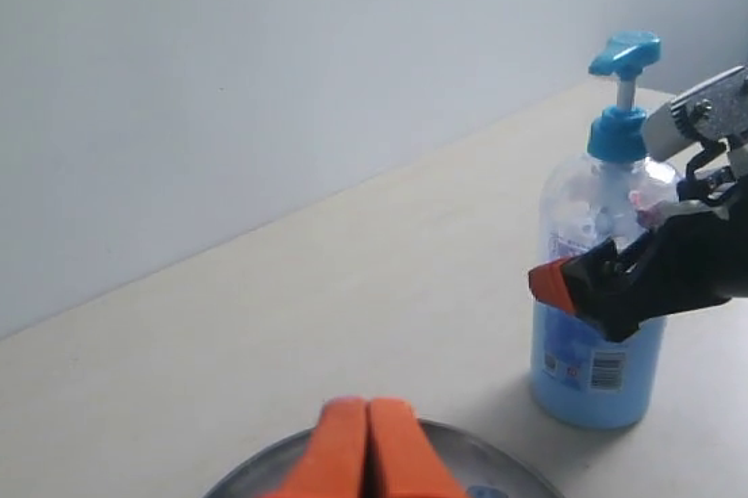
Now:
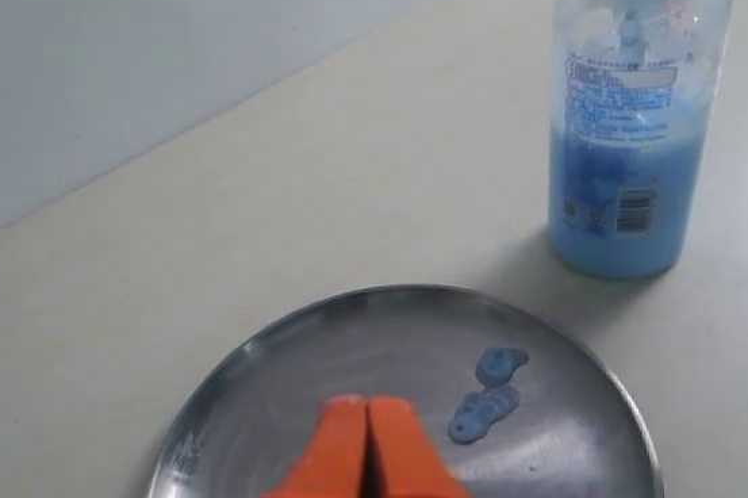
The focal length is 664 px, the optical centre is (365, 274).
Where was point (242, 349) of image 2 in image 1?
[247, 465]
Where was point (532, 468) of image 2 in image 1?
out of view
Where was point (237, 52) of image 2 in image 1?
[262, 187]
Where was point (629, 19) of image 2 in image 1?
[603, 212]
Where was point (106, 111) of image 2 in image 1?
[139, 231]
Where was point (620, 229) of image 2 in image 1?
[593, 384]
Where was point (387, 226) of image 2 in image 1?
[385, 359]
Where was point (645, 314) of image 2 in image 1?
[615, 465]
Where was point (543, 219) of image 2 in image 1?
[526, 369]
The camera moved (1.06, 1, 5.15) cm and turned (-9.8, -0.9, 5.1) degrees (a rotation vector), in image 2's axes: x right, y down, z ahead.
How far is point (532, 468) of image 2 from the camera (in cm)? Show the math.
Match in image 1: out of view, so can't triangulate
Depth ≈ 33.9 cm
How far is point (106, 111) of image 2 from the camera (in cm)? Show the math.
Match in image 1: (139, 231)
Lens distortion: small
With the camera's turn undone = (139, 231) rotated by (9.8, 0.9, -5.1) degrees = (137, 136)
Disparity in x = 137 − 106 = 31 px
Pixels from centre = 137 − 365 = -228 px
Depth = (focal length × move right − pixels from centre × move ahead) ÷ disparity = (664 × 1.06 − (-228) × 5.15) ÷ 31 = (703.84 − (-1174.2)) ÷ 31 = 1878.04 ÷ 31 = 60.6 cm
